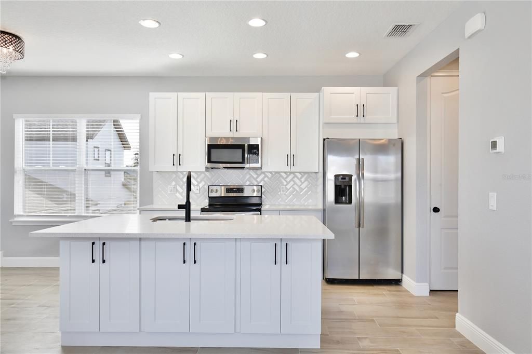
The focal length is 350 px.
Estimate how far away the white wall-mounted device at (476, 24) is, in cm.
256.4
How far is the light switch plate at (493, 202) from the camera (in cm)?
239.8
